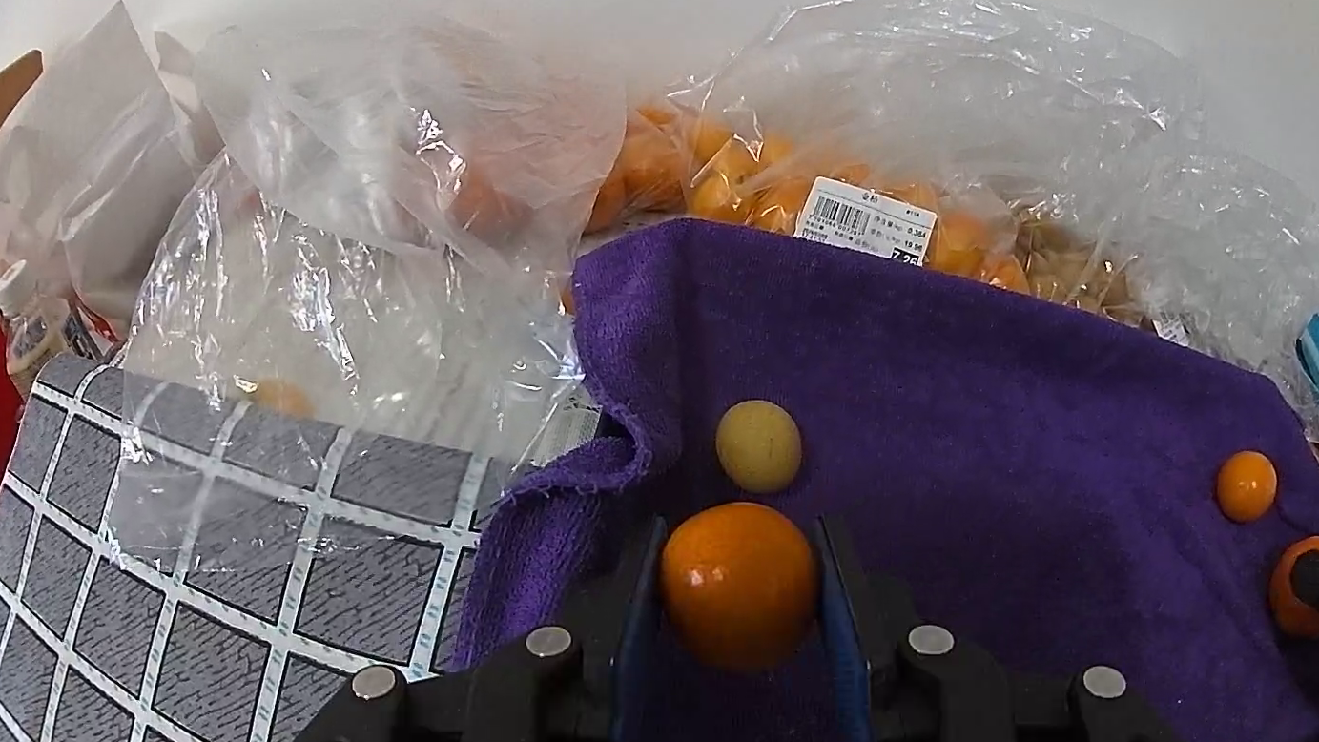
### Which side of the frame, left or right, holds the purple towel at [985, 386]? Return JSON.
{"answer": "right"}

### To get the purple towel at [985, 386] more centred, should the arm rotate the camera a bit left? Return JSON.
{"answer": "no"}

